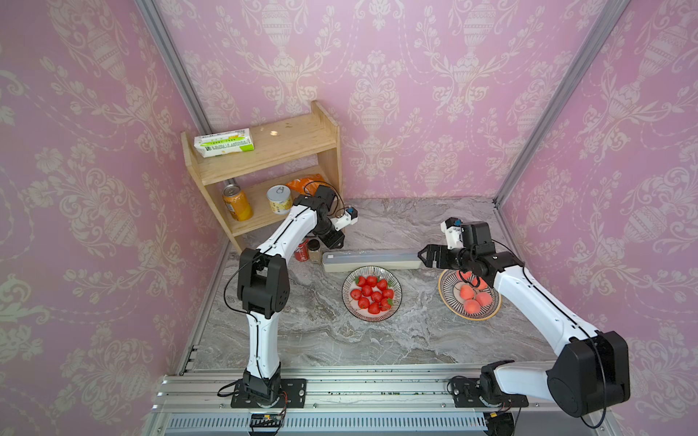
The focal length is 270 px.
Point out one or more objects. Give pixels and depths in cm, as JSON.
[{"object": "white yellow tin can", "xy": [279, 197], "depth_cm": 86.4}, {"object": "wooden two-tier shelf", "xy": [253, 178], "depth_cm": 117.0}, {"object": "orange drink can", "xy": [236, 201], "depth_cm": 80.1}]
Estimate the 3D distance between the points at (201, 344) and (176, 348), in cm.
7.3
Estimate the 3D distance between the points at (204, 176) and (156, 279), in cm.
33.3
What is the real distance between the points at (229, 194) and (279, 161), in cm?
19.3
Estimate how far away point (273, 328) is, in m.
0.613
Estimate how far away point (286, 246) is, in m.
0.574
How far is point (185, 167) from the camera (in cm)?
64.3
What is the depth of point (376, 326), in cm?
87.4
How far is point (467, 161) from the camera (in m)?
1.099
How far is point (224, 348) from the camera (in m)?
0.838
